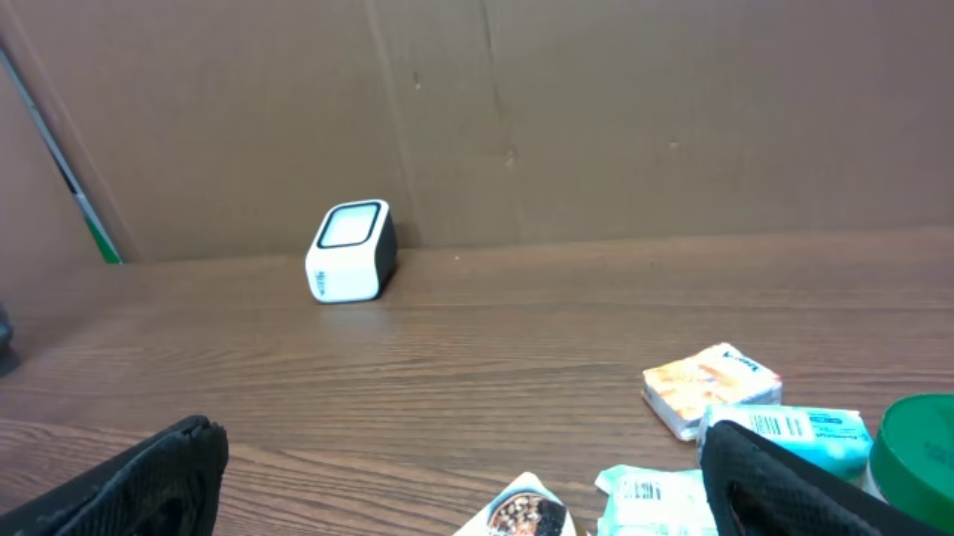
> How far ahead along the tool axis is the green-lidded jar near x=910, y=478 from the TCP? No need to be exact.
0.06 m
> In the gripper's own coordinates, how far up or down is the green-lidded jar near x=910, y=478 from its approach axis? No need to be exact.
down by 0.08 m
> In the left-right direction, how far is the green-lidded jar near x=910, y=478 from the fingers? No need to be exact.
right by 0.17 m
